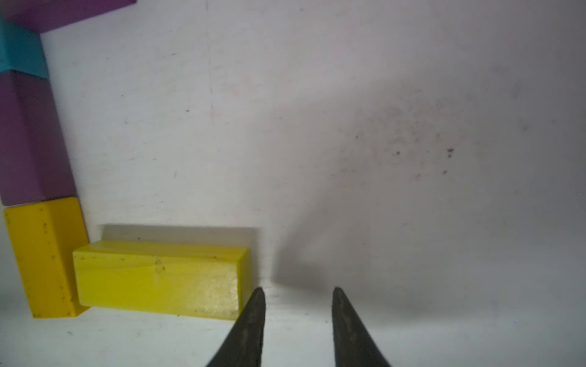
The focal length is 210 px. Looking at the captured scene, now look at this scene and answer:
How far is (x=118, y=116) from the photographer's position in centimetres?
10.6

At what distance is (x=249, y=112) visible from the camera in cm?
9.8

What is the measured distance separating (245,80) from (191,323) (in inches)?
4.97

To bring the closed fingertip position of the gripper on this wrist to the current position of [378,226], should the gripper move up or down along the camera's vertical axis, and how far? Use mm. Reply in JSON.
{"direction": "up", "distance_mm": 31}

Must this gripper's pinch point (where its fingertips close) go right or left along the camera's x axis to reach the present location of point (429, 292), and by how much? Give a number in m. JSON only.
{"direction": "right", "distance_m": 0.064}

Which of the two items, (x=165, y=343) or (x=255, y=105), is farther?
(x=165, y=343)

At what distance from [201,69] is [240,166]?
0.152 ft

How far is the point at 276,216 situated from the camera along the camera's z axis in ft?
0.338

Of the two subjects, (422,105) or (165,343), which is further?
(165,343)

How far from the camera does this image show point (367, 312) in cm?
10.4

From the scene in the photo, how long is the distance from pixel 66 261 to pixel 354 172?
0.156 m

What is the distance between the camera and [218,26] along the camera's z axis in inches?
3.72

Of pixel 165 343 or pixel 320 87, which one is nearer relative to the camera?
pixel 320 87

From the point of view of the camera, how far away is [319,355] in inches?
4.33

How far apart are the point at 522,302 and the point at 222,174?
0.493ft

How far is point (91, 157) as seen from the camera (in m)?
0.111

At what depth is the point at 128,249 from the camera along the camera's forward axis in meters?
0.105

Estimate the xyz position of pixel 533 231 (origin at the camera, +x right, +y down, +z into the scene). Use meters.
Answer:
(0.104, 0.020, 0.089)

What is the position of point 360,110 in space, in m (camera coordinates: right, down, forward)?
(0.030, -0.030, 0.092)

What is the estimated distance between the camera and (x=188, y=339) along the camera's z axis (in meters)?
0.118

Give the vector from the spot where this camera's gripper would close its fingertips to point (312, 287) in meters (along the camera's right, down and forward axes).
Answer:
(0.009, 0.000, 0.011)

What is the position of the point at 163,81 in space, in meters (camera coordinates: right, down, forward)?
(-0.064, -0.046, 0.100)

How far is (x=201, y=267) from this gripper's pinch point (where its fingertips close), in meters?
0.046

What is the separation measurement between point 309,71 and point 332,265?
0.285 feet
